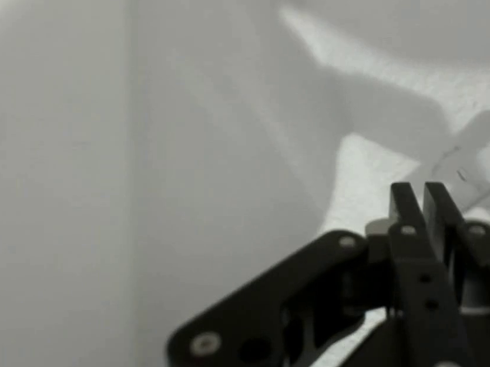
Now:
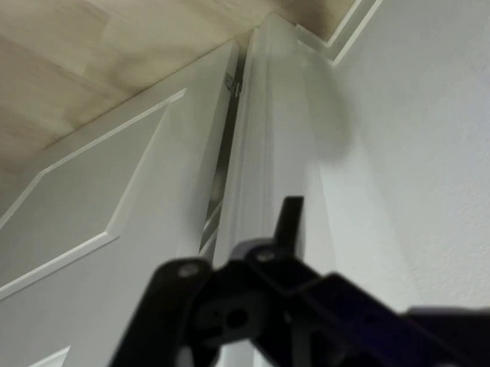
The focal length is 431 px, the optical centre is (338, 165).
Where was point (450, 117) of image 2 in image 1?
out of view
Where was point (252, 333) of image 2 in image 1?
on the gripper
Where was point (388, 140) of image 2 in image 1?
out of view
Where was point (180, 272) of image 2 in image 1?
on the gripper
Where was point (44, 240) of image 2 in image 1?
out of view
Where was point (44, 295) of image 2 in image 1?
out of view
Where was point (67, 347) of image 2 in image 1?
out of view
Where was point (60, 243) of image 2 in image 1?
out of view
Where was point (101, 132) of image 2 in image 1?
out of view
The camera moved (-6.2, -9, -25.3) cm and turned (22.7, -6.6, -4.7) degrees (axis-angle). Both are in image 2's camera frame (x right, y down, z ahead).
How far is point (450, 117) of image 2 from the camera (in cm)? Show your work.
Same point in image 1: out of view, so can't triangulate
Estimated depth ≈ 66.9 cm
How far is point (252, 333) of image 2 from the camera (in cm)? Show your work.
Same point in image 1: it moves with the camera, so can't triangulate
Estimated depth ≈ 11.6 cm
